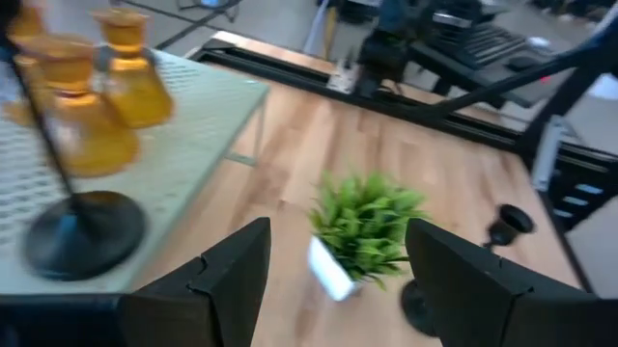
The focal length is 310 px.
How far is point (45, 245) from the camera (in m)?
0.185
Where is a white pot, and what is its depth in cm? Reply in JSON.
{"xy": [338, 283], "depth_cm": 32.9}
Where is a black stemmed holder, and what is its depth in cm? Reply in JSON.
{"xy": [514, 223], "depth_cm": 27.0}
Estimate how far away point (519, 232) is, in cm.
25.8
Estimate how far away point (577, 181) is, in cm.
68.7
